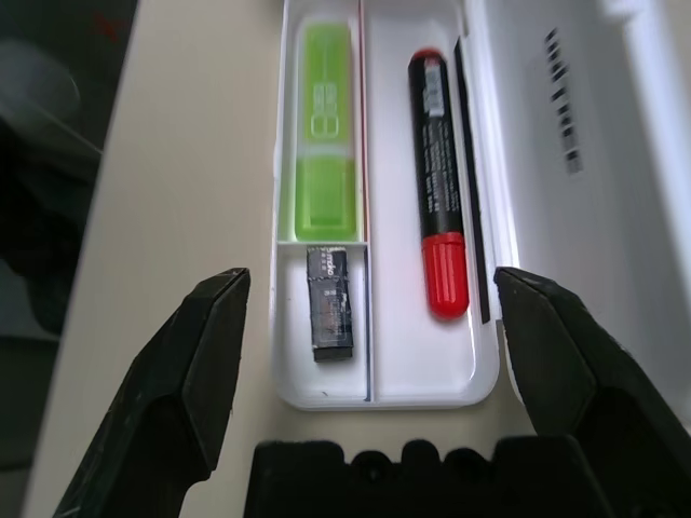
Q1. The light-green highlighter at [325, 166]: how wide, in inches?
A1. 0.9 inches

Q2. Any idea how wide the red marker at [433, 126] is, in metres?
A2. 0.017 metres

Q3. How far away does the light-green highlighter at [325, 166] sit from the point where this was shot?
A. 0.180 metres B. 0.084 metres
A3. A

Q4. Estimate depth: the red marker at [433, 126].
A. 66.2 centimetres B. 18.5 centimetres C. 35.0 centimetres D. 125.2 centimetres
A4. B

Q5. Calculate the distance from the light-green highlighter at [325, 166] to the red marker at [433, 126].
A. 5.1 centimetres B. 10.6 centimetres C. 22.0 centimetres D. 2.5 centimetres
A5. A

